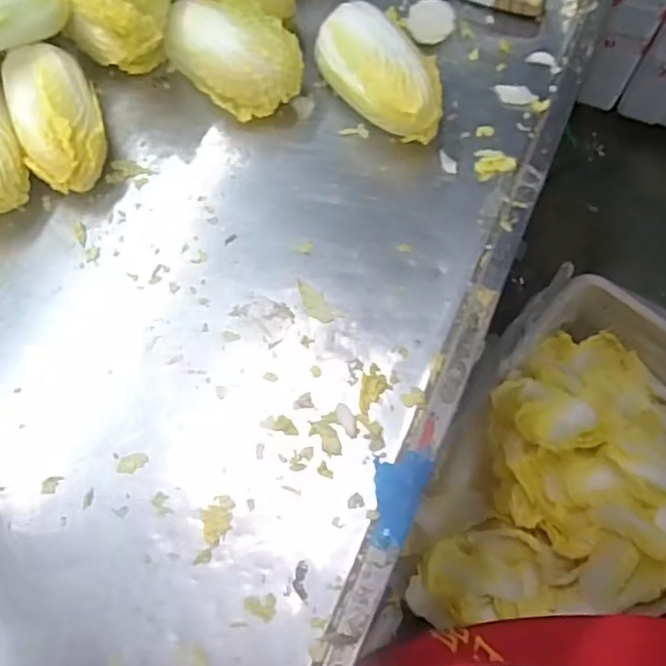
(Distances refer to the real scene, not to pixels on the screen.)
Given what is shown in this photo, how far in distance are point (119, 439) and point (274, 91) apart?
1.067ft

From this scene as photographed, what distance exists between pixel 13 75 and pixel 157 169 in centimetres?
14.0

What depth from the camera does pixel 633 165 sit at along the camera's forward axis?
4.675ft

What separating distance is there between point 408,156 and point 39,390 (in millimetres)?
381

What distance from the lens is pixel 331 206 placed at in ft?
1.897

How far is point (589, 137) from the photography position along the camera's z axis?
1.440 metres

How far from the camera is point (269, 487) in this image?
49.6cm

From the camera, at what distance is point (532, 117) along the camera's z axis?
1.948ft

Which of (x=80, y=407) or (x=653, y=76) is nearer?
(x=80, y=407)

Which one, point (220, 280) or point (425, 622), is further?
point (425, 622)

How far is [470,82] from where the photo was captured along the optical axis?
61.6cm

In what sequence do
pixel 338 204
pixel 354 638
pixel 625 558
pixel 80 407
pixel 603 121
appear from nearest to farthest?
pixel 354 638 < pixel 80 407 < pixel 338 204 < pixel 625 558 < pixel 603 121

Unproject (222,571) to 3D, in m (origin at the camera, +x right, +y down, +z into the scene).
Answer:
(-0.081, 0.175, 0.475)

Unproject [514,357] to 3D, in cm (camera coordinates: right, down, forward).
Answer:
(28.9, 3.9, 102.2)

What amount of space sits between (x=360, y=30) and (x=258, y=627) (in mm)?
493

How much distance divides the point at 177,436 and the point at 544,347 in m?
0.720

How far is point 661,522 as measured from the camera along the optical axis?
3.183ft

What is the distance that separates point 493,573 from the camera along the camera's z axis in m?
0.934

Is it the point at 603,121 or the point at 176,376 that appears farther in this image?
the point at 603,121

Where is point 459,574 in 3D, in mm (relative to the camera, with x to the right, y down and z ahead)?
(185, 353, 940)

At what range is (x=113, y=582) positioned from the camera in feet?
1.574

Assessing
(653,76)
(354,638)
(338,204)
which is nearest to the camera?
(354,638)
